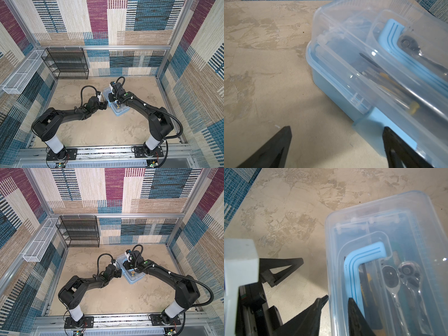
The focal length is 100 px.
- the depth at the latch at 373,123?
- 10 centimetres
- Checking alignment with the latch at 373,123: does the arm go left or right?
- right
